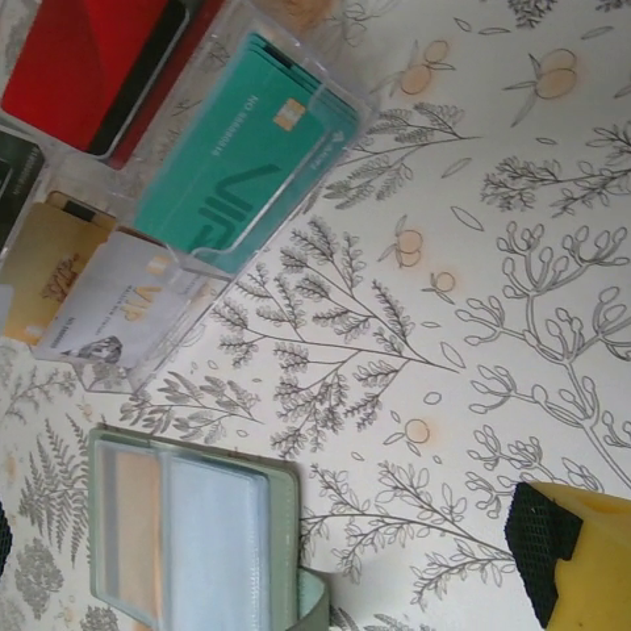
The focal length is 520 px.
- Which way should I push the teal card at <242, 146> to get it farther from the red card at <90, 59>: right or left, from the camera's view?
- Right
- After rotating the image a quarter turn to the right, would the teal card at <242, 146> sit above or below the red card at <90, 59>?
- Below
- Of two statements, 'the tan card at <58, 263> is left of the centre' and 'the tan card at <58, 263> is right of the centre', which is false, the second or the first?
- The second
